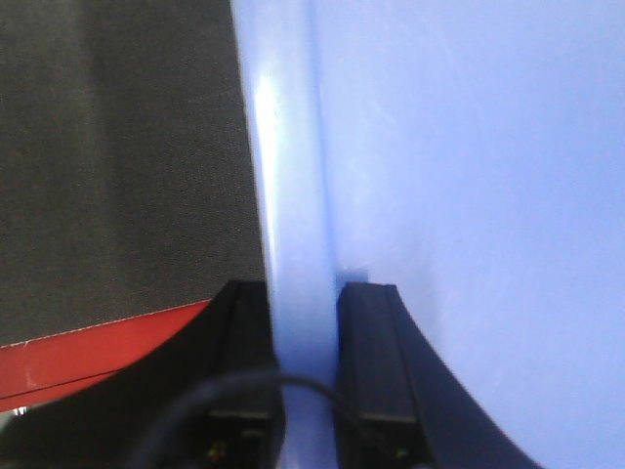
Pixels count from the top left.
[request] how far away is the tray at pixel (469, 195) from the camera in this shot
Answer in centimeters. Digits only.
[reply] 14.0
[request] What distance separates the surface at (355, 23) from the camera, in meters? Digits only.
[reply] 0.138
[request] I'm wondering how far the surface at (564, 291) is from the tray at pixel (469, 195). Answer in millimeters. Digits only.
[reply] 44
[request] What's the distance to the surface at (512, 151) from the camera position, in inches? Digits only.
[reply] 5.5
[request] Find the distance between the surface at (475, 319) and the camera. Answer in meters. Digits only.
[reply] 0.145
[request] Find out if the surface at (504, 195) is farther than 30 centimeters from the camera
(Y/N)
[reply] N
